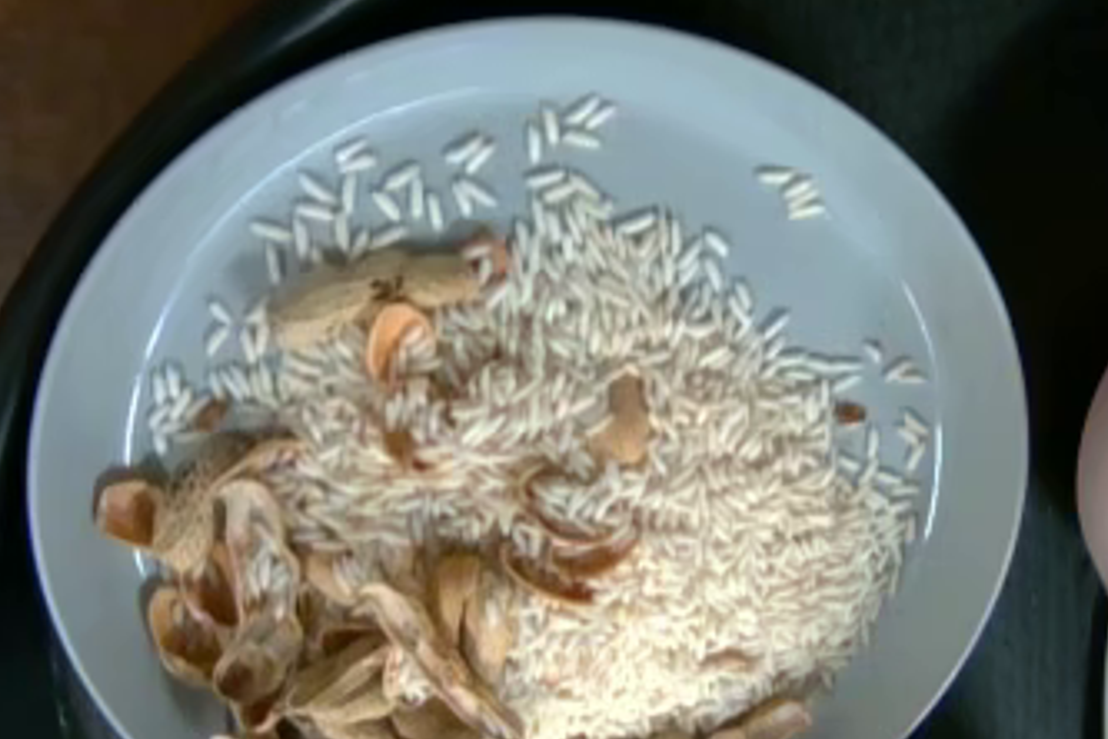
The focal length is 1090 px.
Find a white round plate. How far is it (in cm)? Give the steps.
Pixel: (876, 277)
Edges: (31, 461), (1026, 461)
Size in pixels = 1026 - 31 = 995 px
Physical size ≈ 18.3 cm
Depth = focal length × physical size / size in pixels = 1090 × 18.3 / 995 = 20.0 cm
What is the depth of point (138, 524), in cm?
20.1
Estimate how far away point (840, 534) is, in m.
0.232
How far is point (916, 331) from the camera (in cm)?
21.3
